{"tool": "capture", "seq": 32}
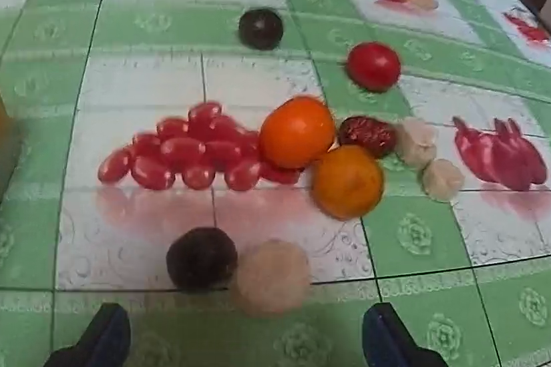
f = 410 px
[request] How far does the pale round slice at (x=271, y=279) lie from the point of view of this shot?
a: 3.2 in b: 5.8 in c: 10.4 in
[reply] b
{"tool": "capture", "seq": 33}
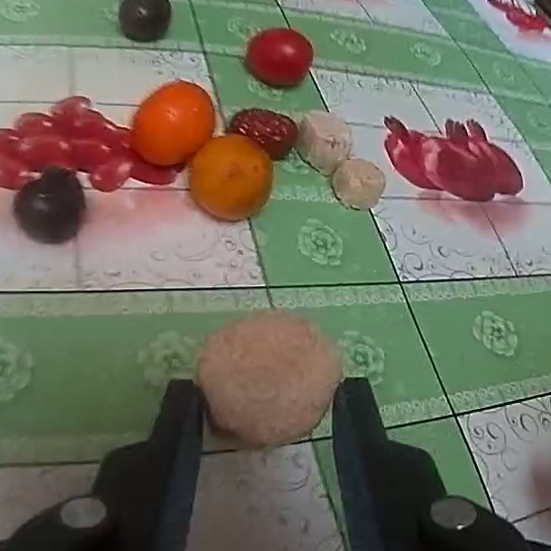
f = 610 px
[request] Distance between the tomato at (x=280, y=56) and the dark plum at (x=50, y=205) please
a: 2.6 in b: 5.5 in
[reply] b
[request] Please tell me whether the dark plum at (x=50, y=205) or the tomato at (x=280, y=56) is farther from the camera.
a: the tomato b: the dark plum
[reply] a
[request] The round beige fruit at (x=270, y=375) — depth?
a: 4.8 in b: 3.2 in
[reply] a
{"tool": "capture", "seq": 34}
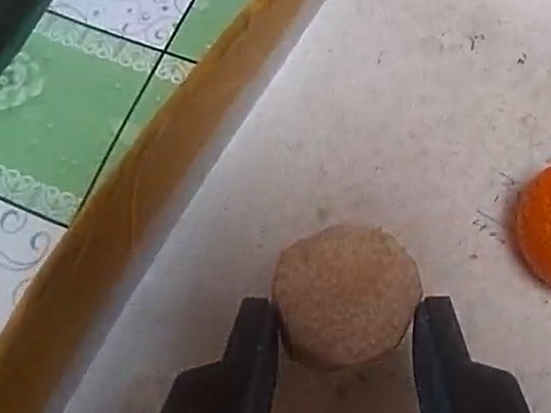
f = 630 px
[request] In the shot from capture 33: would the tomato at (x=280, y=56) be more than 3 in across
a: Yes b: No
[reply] b
